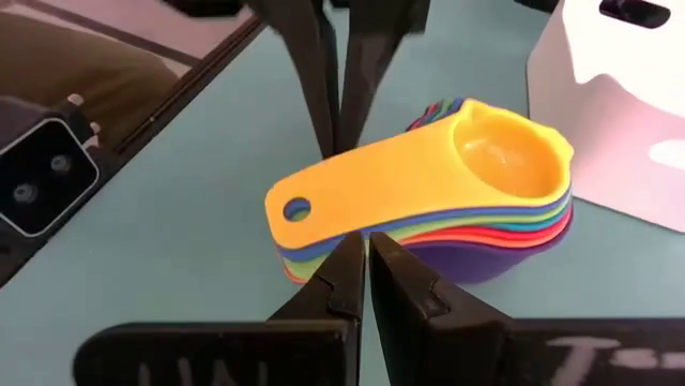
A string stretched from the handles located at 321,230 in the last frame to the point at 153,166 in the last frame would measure 13 cm.
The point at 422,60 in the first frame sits 32 cm from the camera.
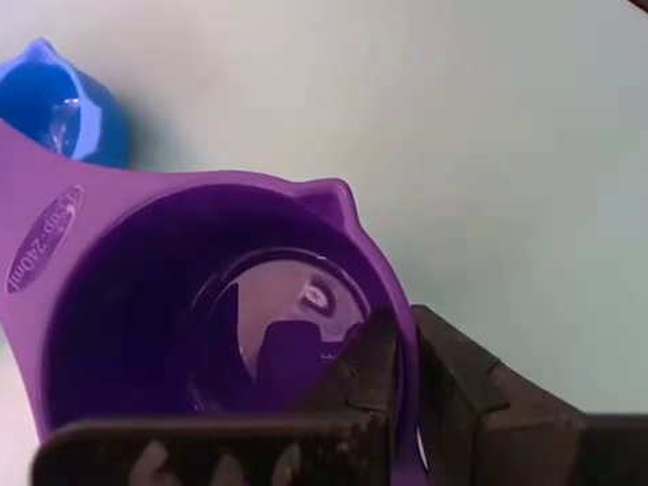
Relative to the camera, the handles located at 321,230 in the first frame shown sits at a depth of 13 cm.
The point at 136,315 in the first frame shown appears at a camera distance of 15 cm.
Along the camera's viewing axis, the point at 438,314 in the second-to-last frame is 6 cm out.
